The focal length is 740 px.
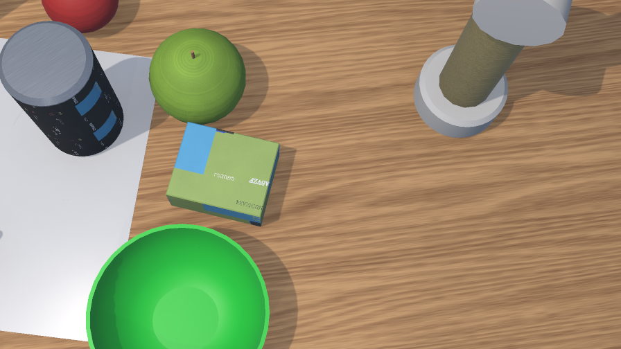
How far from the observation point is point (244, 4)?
67.7cm

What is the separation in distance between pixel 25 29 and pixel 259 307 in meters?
0.265

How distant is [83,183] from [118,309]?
115mm

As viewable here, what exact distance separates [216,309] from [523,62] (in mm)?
351

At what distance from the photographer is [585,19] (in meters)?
0.691

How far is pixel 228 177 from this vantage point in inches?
23.31

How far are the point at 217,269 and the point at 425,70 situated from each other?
241mm

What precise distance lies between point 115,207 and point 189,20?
18.3cm

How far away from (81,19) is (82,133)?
0.108 meters

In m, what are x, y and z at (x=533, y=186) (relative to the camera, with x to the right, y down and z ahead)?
(0.193, 0.010, 0.641)

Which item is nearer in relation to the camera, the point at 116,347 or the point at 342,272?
the point at 116,347

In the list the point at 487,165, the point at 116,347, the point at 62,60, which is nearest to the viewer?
the point at 62,60

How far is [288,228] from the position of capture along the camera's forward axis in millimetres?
620

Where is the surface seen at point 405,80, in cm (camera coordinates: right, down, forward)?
(8.5, -8.4, 66.4)

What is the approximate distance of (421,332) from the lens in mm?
601

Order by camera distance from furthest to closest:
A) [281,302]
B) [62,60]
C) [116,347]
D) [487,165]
[487,165]
[281,302]
[116,347]
[62,60]

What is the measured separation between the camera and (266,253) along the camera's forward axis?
0.613m

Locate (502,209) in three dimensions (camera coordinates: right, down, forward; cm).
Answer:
(16.4, 3.0, 63.4)

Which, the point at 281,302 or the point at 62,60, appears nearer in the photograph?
the point at 62,60

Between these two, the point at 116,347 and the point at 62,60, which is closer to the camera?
the point at 62,60

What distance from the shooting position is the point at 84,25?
625 mm

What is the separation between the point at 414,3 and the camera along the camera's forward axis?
27.02 inches

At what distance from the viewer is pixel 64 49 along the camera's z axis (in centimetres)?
52.3
